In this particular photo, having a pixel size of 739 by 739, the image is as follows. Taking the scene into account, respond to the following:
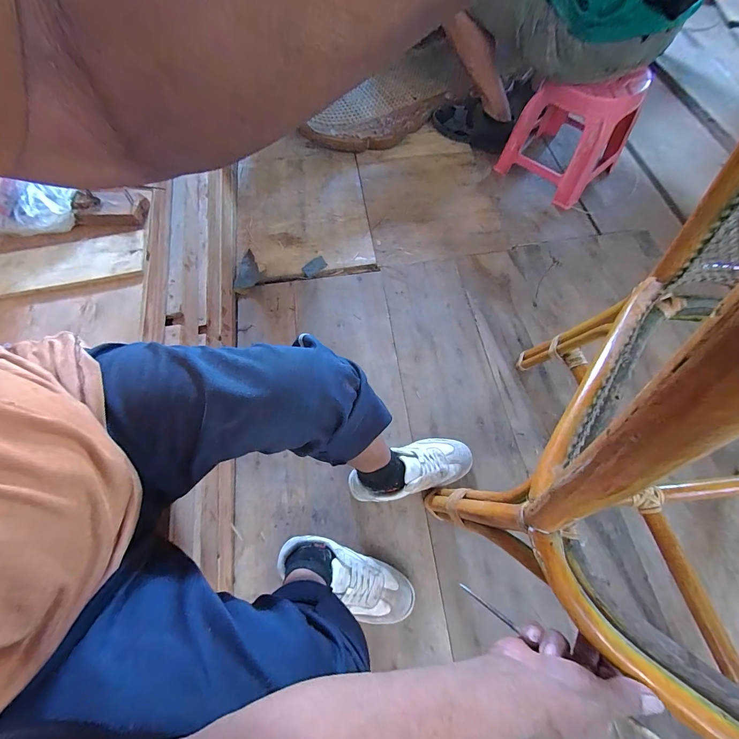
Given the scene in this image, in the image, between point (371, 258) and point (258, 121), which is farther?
point (371, 258)

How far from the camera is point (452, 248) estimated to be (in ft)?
3.25

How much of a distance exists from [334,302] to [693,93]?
1735 mm

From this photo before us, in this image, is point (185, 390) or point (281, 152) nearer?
point (185, 390)

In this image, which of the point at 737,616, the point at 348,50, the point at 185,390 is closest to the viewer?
the point at 348,50

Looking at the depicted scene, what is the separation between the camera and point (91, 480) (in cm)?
28.3

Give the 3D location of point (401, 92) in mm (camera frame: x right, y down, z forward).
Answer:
(115, -986, 1205)

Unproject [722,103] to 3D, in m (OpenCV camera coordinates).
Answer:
(1.398, -1.052, 1.340)

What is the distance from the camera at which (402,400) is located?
0.81 metres

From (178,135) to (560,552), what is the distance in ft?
1.36

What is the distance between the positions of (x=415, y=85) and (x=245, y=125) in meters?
1.41

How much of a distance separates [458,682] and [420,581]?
0.45m

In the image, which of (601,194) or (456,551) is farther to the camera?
(601,194)

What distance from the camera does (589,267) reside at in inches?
37.62

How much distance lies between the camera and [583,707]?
0.25m

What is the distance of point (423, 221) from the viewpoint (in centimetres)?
103.3

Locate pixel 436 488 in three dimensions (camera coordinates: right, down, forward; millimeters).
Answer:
(137, 244, 697)

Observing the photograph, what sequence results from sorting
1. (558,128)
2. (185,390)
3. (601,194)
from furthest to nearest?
(558,128) > (601,194) > (185,390)

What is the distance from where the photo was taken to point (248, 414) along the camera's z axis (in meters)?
0.34

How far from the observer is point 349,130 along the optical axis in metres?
1.14

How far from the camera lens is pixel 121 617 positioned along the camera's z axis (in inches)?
11.07

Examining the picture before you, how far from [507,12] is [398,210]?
502mm

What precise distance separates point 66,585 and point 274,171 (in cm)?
120.2
